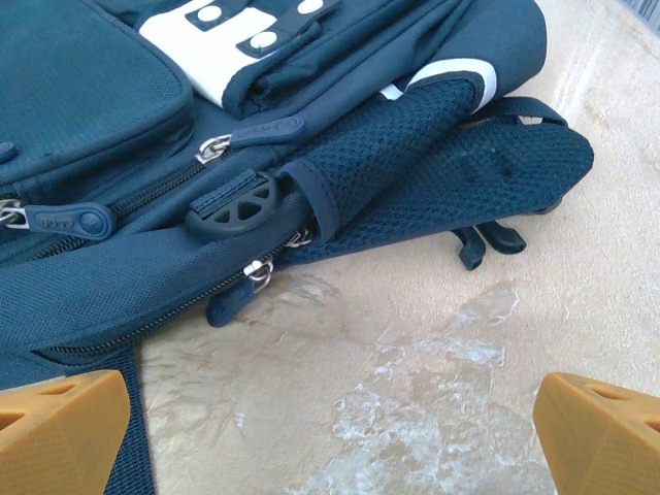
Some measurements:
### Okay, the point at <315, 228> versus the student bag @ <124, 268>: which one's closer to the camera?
student bag @ <124, 268>

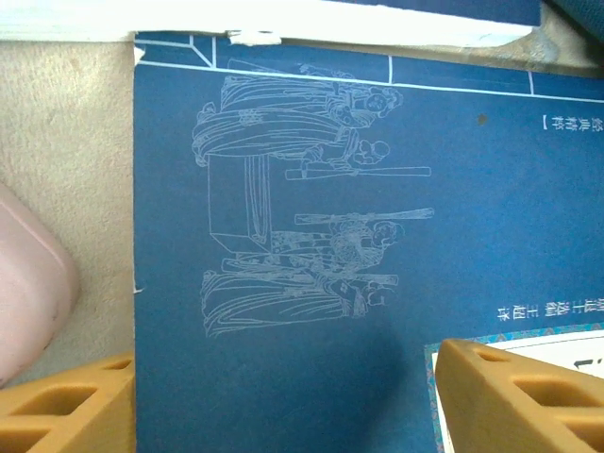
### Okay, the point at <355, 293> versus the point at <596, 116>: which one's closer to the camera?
point at <355, 293>

